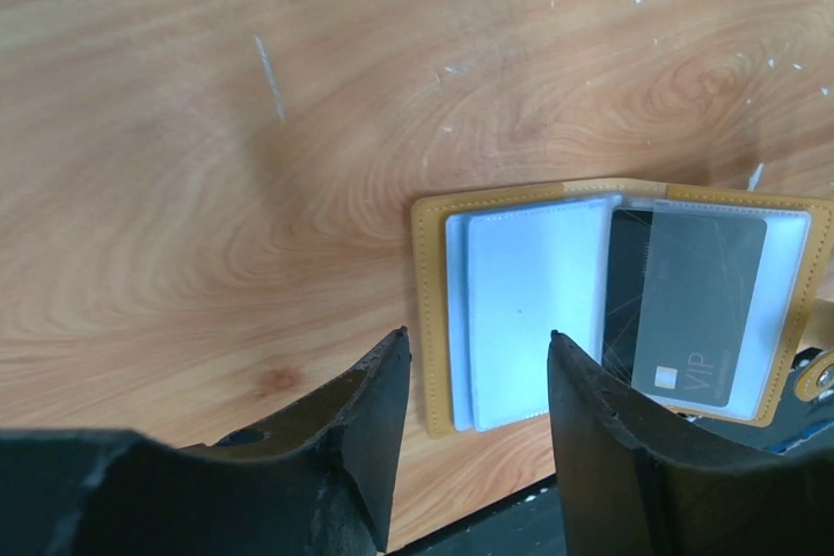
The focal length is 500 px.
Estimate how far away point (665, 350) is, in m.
0.212
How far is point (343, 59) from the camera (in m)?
0.147
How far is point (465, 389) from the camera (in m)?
0.200
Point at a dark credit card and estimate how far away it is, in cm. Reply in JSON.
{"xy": [685, 261], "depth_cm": 19.1}
